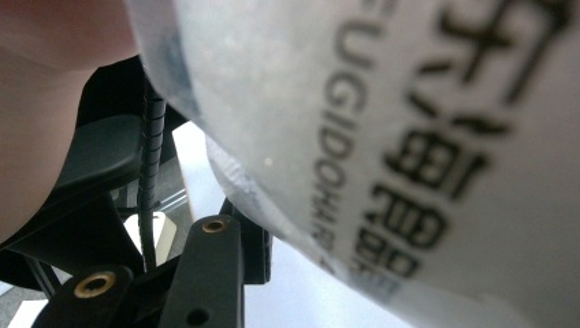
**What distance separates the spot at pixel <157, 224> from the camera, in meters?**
1.105 meters

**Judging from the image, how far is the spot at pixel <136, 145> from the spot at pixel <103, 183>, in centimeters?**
3.8 centimeters

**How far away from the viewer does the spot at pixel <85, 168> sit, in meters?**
0.228 meters

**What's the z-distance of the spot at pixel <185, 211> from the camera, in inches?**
47.8 inches

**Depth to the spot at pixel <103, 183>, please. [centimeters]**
22.4 centimeters

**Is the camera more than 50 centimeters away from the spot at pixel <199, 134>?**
nope

